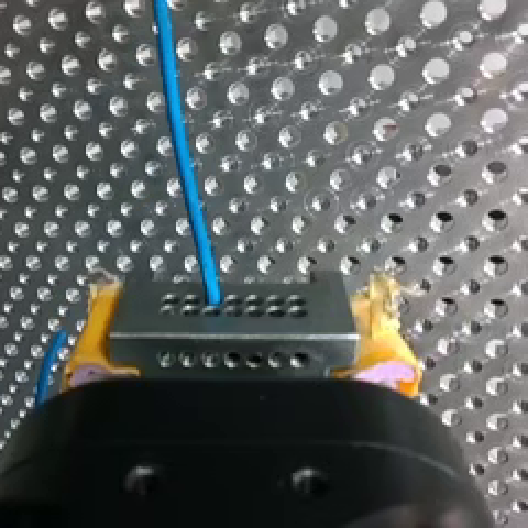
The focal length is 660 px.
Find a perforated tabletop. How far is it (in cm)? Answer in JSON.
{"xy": [480, 166], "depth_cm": 25.8}
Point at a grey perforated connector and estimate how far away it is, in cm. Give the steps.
Location: (229, 342)
Edge pixels: (108, 325), (355, 325)
Apparent span = 355 - 108 = 247 px
Real span ≈ 4.4 cm
Distance from the camera = focal length · real span / apparent span = 660 · 4.4 / 247 = 11.8 cm
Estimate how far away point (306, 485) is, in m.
0.074
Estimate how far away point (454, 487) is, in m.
0.074
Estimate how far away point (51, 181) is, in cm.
34.1
